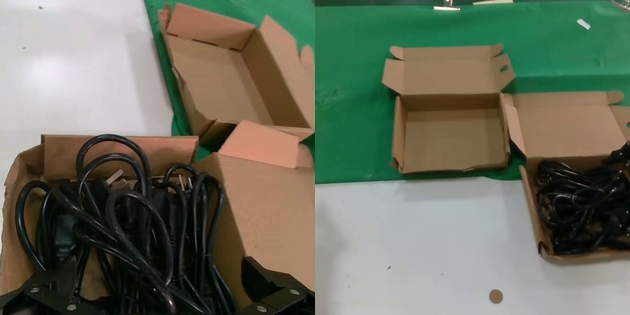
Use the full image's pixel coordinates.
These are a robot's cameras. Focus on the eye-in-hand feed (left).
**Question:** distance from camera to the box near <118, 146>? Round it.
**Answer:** approximately 10 inches

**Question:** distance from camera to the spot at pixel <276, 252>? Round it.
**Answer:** approximately 12 inches

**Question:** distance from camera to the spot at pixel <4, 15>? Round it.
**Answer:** approximately 14 inches

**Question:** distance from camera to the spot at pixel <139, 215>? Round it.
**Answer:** approximately 9 inches

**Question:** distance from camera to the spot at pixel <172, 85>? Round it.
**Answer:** approximately 16 inches

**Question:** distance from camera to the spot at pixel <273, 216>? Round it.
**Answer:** approximately 13 inches

